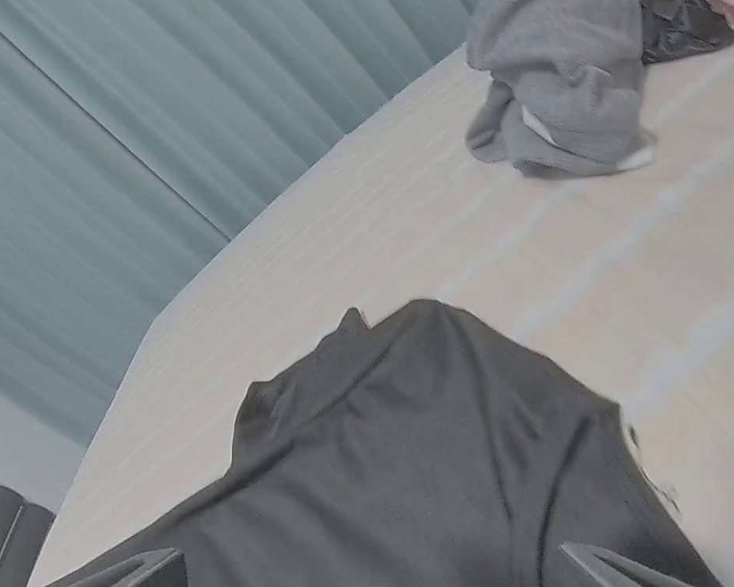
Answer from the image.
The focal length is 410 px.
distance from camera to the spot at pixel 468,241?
313mm

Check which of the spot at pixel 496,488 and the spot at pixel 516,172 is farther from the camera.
the spot at pixel 516,172

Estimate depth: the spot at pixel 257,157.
1396mm

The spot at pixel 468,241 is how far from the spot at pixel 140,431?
577mm

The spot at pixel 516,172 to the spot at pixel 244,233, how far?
953mm

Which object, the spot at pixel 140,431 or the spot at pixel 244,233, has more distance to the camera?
the spot at pixel 244,233

